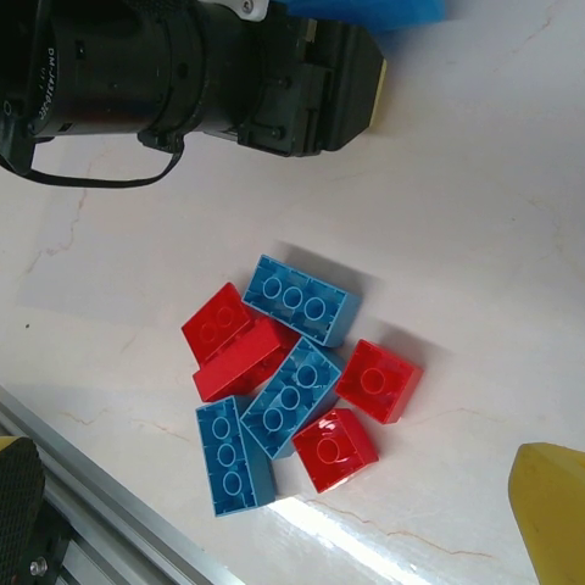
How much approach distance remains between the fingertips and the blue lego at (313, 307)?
6.7 in
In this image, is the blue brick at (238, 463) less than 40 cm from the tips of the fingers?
Yes
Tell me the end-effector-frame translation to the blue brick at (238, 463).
0.8 in left; 5.6 in down; 5.4 in forward
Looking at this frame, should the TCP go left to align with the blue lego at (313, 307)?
No
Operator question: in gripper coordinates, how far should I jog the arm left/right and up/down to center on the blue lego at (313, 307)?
0.9 in right; 2.2 in down
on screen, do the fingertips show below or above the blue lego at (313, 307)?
Below
